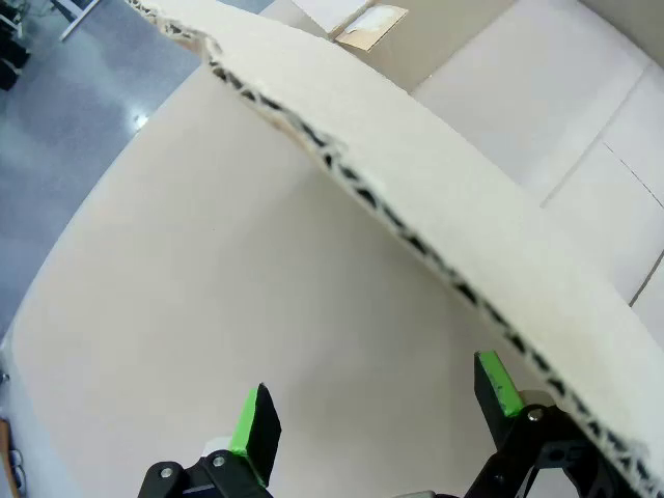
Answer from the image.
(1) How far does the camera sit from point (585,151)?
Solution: Approx. 0.223 meters
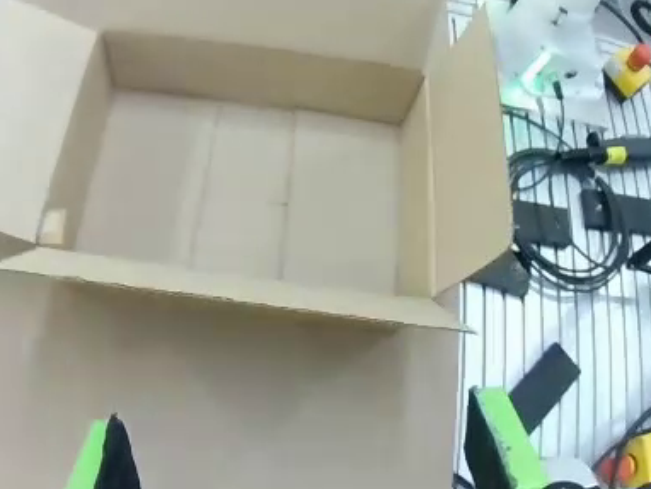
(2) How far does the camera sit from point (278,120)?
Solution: Approx. 0.707 meters
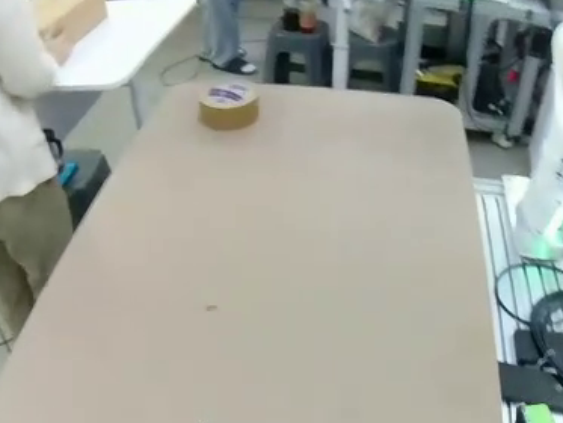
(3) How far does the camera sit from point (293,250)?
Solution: Approx. 0.751 meters
